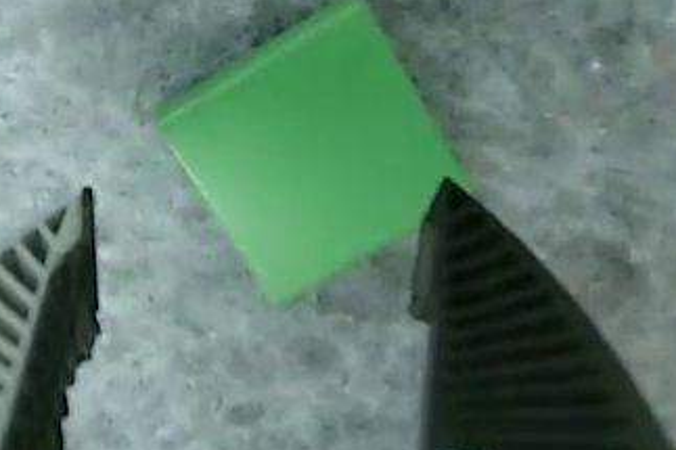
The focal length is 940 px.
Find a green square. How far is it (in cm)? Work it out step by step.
Pixel: (308, 145)
Opposite edges: (212, 213), (417, 92)
Apparent span = sqrt((417 - 212)^2 + (213 - 92)^2) = 238 px
Real span: about 3.5 cm
Depth = focal length * real span / apparent span = 940 * 3.5 / 238 = 13.8 cm
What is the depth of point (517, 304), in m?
0.102
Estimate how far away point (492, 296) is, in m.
0.103
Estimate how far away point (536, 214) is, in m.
0.154
